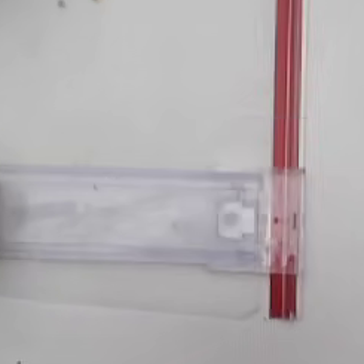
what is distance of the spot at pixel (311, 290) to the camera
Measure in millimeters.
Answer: about 267 mm
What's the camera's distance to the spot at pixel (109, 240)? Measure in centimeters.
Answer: about 27 cm
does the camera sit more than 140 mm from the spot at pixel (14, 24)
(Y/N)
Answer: Y
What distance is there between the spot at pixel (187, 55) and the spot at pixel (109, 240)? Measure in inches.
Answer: about 3 in
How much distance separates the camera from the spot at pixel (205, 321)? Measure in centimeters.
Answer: about 27 cm
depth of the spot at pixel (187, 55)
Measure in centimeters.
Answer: about 28 cm
